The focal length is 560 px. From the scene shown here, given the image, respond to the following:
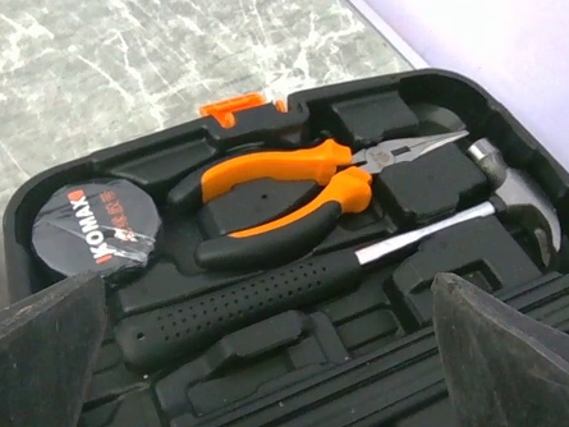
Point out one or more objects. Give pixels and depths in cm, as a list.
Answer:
- open black tool case (376, 114): 29.4 cm

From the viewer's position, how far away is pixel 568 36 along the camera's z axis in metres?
0.301

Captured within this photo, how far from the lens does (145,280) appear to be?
23.2cm

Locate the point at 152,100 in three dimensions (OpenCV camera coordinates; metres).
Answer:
(-0.078, -0.067, 0.327)

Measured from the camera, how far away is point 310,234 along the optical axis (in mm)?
248

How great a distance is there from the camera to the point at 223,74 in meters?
0.345

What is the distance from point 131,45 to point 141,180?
0.140m

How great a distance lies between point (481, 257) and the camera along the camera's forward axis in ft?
0.809

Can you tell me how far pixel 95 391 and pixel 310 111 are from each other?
0.167m

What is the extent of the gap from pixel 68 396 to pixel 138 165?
15.1 centimetres

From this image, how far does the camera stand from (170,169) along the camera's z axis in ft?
0.856

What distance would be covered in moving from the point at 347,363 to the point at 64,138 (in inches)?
7.87

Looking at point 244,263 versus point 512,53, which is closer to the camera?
point 244,263

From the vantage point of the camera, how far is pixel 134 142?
0.861ft

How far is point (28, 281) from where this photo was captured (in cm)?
21.5

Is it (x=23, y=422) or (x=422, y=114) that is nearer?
(x=23, y=422)

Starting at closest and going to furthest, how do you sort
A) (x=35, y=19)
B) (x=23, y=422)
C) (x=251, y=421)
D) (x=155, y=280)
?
(x=23, y=422) → (x=251, y=421) → (x=155, y=280) → (x=35, y=19)

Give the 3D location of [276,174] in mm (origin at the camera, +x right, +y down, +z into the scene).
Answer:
(-4, -19, 272)
